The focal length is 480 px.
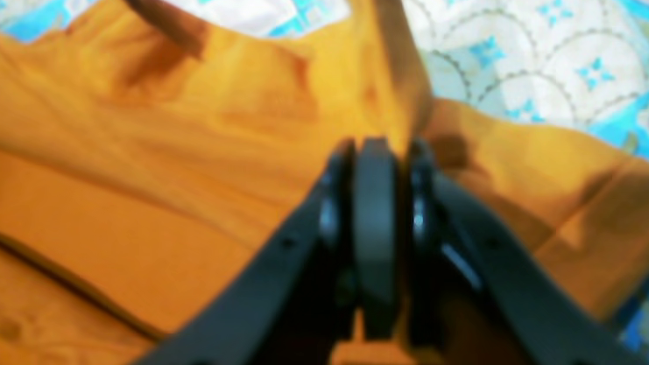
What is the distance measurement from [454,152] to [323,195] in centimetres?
6.9

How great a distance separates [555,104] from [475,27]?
4.3cm

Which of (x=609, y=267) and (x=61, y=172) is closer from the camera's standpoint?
(x=609, y=267)

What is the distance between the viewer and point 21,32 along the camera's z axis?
9.59 inches

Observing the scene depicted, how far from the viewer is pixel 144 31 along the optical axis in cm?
18.2

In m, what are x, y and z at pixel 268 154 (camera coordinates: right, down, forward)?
(-0.017, -0.009, 0.160)

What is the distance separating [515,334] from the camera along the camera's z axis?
61 millimetres

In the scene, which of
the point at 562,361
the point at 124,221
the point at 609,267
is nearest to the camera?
the point at 562,361

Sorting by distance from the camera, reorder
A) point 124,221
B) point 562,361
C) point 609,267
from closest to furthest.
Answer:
point 562,361, point 609,267, point 124,221

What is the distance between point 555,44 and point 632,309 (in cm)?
9.9

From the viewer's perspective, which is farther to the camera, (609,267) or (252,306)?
(609,267)

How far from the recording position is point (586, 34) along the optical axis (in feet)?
0.558

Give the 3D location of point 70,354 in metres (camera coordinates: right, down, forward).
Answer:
(-0.084, 0.058, 0.170)

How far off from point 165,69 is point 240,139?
4.3 centimetres

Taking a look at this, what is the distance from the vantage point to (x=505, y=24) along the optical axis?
179 mm

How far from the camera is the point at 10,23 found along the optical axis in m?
0.247

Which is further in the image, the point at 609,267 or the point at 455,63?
the point at 455,63

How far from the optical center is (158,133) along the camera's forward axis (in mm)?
172

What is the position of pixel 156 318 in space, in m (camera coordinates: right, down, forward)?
(-0.056, 0.046, 0.169)

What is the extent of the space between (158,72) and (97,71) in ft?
0.070

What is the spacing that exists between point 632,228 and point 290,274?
111 millimetres

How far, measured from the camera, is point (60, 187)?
0.188 metres

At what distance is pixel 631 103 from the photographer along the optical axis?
0.527 ft
